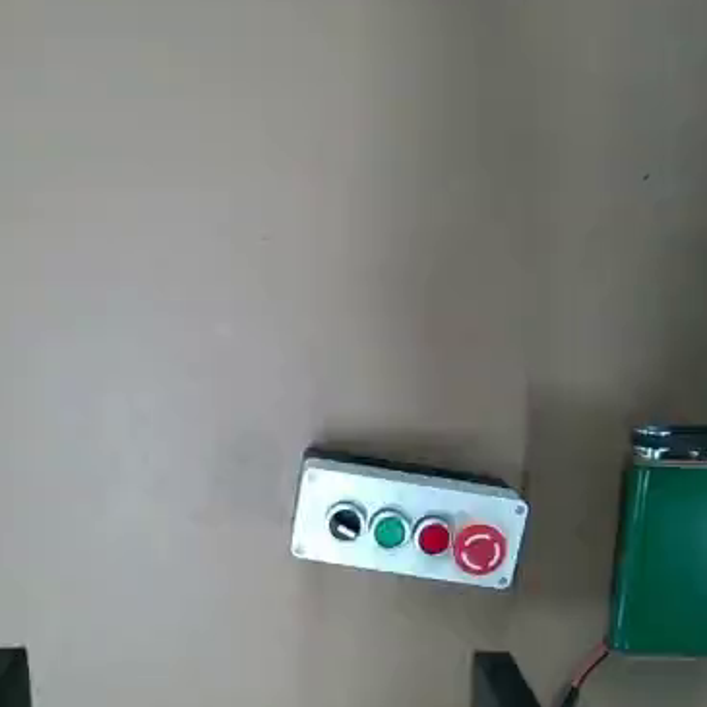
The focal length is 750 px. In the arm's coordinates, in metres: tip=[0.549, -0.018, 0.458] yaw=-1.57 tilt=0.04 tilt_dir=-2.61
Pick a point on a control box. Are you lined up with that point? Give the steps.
Control box: pixel (429, 523)
Spot straight below the gripper: (282, 389)
Error right in the image ≈ 0.109 m
Error up in the image ≈ -0.093 m
Image right, in the arm's axes = (cos(yaw), sin(yaw)) = (cos(-1.57), sin(-1.57)) = (0.001, -1.000)
Image up, in the arm's axes = (-sin(yaw), cos(yaw)) = (1.000, 0.001)
Move = error right × image right + error up × image up = 0.109 × (0.001, -1.000) + (-0.093) × (1.000, 0.001) = (-0.093, -0.109) m
New position = tip + move = (0.549, -0.018) + (-0.093, -0.109) = (0.456, -0.127) m
Distance to move = √((-0.093)² + (-0.109)²) = 0.143 m
Lined up (within 0.02 m)? 0.143 ≥ 0.02, so no
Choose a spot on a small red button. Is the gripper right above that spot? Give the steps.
Small red button: pixel (479, 549)
Spot straight below the gripper: (282, 389)
Error right in the image ≈ 0.145 m
Error up in the image ≈ -0.110 m
Image right, in the arm's axes = (cos(yaw), sin(yaw)) = (cos(-1.57), sin(-1.57)) = (0.001, -1.000)
Image up, in the arm's axes = (-sin(yaw), cos(yaw)) = (1.000, 0.001)
Move = error right × image right + error up × image up = 0.145 × (0.001, -1.000) + (-0.110) × (1.000, 0.001) = (-0.110, -0.145) m
New position = tip + move = (0.549, -0.018) + (-0.110, -0.145) = (0.439, -0.163) m
Distance to move = √((-0.110)² + (-0.145)²) = 0.182 m
Lined up (within 0.02 m)? 0.182 ≥ 0.02, so no
